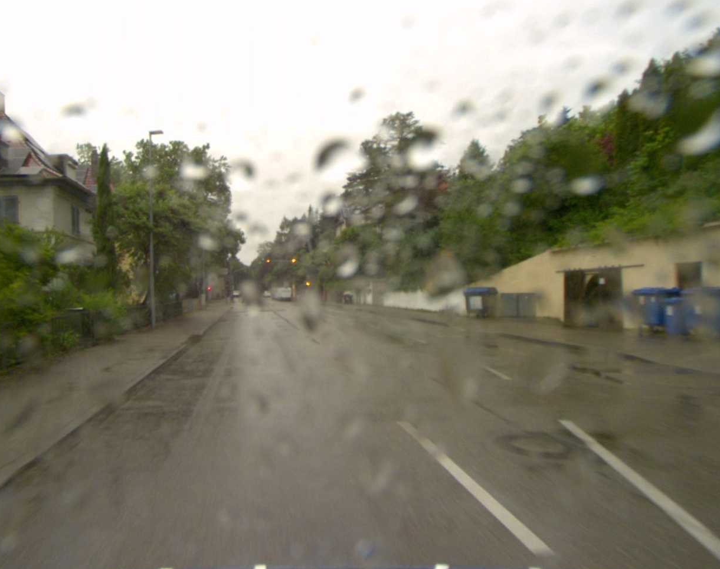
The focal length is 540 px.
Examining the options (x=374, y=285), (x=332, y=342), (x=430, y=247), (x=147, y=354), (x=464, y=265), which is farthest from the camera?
(x=374, y=285)

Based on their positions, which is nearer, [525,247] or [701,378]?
[701,378]

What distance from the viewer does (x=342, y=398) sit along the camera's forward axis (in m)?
8.87

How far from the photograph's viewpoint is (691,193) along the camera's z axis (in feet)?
69.3

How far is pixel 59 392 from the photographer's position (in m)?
8.19

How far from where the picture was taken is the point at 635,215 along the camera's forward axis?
24.2 m

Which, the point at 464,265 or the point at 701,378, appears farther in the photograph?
the point at 464,265

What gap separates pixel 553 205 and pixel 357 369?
56.5ft

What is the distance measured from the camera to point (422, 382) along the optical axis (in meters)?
10.5

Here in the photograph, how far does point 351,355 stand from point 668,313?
9.04 m

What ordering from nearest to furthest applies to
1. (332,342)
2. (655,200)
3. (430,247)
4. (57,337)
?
(57,337) → (332,342) → (655,200) → (430,247)

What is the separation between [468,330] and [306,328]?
23.5 ft

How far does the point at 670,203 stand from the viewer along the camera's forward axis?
68.5ft

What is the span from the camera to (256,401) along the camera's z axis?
865cm

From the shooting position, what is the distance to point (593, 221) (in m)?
27.7

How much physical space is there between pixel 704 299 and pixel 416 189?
45954 millimetres

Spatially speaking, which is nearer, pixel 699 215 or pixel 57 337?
pixel 57 337

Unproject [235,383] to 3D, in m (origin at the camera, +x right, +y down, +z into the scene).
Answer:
(-2.35, 1.80, 9.43)

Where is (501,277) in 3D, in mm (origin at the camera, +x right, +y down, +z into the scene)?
(6316, -310, 27390)

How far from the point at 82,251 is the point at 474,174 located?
43.7 meters

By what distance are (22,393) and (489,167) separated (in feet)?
186

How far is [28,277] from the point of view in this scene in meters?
10.9

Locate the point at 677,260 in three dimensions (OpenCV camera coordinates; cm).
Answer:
(889, -65, 1779)
